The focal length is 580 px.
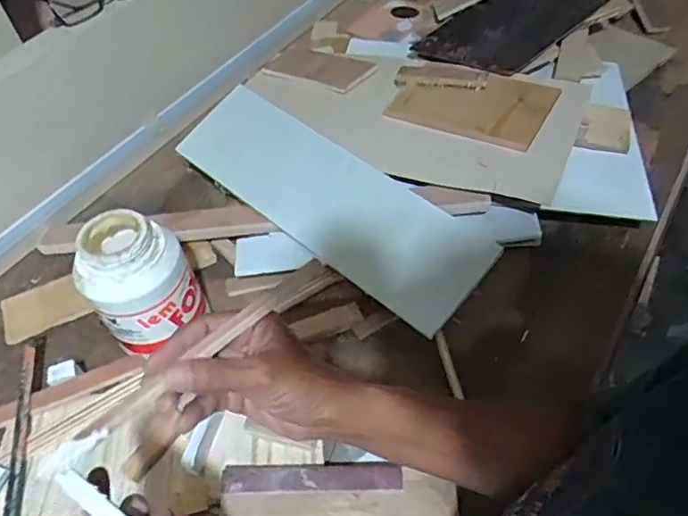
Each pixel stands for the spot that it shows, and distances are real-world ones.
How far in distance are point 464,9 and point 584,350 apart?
1.877 ft

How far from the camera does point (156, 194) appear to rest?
78.5 centimetres

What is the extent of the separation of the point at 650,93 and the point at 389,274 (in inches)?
20.39

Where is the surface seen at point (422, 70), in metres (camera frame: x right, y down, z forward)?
(0.102, -0.244, 0.744)

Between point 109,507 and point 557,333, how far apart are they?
0.465 m

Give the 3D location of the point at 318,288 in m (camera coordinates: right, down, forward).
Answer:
(-0.028, 0.034, 0.641)

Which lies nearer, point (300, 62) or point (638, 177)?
point (638, 177)

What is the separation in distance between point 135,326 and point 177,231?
17.6cm

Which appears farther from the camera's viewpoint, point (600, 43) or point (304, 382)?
point (600, 43)

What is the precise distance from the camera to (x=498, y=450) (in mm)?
387

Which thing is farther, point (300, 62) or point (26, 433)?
point (300, 62)

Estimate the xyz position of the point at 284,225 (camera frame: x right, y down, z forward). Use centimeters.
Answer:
(-6.7, -3.7, 65.6)

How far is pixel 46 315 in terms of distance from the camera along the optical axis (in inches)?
26.08

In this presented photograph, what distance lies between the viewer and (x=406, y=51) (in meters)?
0.843

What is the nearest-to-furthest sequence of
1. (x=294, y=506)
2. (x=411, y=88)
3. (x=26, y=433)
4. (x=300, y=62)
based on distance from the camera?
1. (x=294, y=506)
2. (x=26, y=433)
3. (x=411, y=88)
4. (x=300, y=62)

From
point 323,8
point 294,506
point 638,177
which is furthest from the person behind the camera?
point 323,8

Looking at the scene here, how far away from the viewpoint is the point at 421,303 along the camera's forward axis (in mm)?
579

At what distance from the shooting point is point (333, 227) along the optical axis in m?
0.625

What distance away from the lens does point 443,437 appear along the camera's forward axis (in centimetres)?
37.9

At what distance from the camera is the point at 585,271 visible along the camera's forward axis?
25.91 inches

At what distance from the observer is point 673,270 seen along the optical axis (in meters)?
1.593

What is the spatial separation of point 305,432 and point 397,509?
0.579ft

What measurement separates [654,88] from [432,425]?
690 mm
